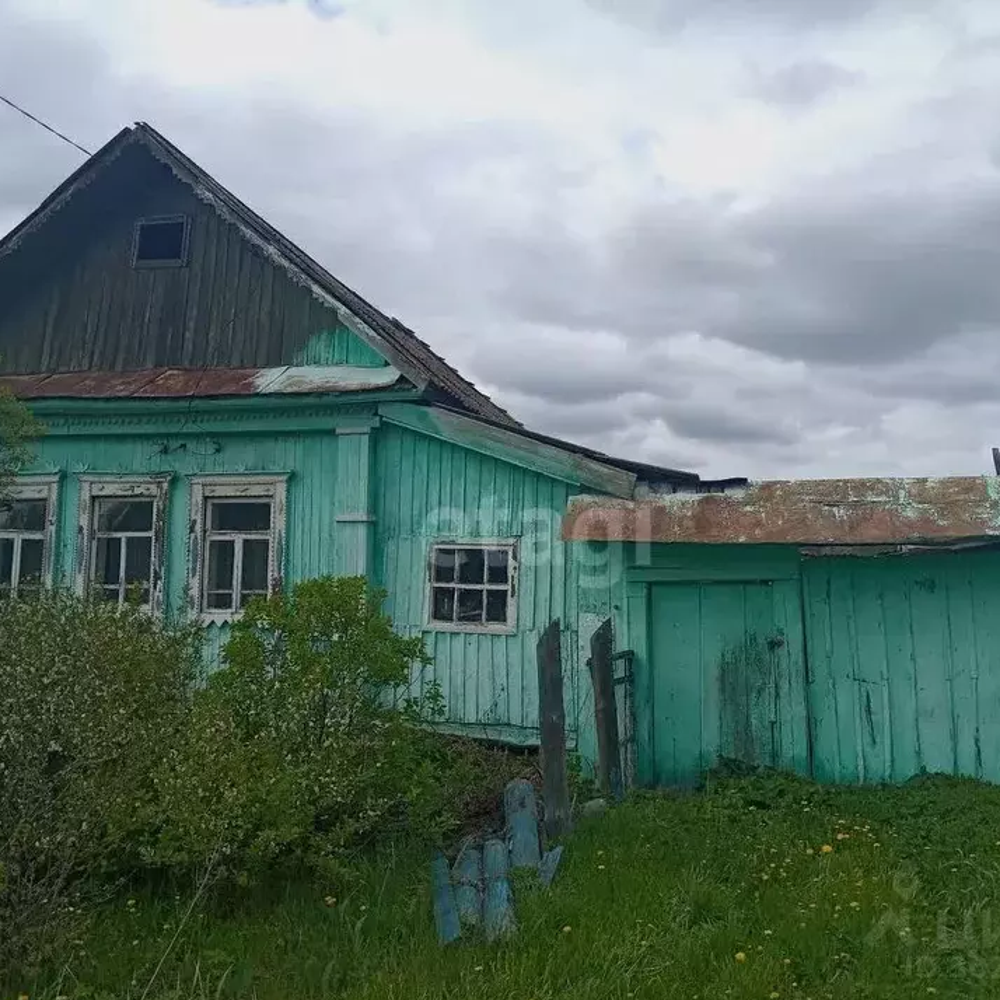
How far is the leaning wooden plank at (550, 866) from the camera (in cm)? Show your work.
Endpoints: (557, 845), (542, 886)
Real size ≈ 21.8 cm
Size in the image = √((557 − 542)² + (886 − 845)²) = 44 px
Focal length ≈ 960 px
Depth = focal length × real size ÷ size in the image = 960 × 21.8 ÷ 44 = 475.6 cm
